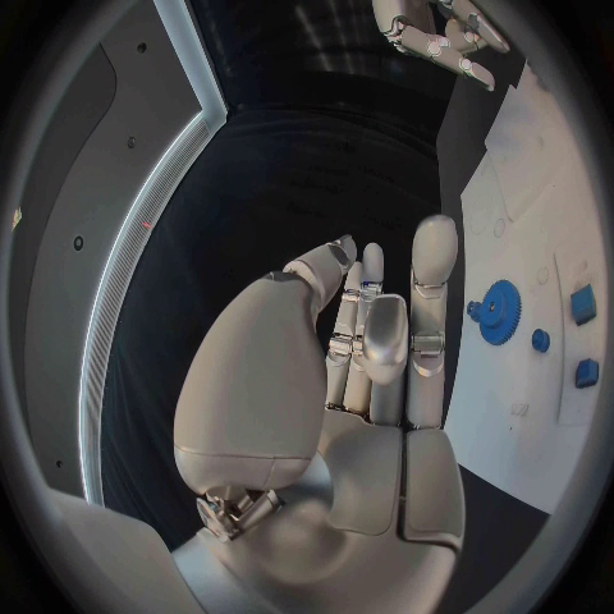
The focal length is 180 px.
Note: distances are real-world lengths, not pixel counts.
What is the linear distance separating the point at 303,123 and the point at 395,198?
67.0 centimetres

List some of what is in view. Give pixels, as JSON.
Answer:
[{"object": "gear", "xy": [500, 311]}]

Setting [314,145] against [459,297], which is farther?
[314,145]

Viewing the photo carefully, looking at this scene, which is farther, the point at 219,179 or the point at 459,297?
the point at 219,179

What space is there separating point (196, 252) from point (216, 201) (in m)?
0.243

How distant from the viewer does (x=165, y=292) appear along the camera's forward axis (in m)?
0.700

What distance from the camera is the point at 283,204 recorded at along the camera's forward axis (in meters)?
0.685

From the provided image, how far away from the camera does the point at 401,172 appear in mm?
646

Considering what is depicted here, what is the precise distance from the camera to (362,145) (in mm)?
712

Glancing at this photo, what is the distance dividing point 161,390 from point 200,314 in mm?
373

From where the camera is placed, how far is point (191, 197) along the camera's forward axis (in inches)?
32.04

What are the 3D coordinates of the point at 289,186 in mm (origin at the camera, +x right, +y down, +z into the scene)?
(-87, -434, 703)

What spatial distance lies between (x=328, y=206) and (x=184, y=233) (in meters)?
0.749

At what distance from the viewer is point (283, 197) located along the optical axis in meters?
0.693

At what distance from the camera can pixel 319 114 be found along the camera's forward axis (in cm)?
81.2

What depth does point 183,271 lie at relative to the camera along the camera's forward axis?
27.71 inches

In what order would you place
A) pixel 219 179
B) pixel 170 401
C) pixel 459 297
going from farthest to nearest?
pixel 219 179 > pixel 170 401 > pixel 459 297

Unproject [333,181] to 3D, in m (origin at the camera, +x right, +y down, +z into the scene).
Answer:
(0.106, -0.440, 0.676)
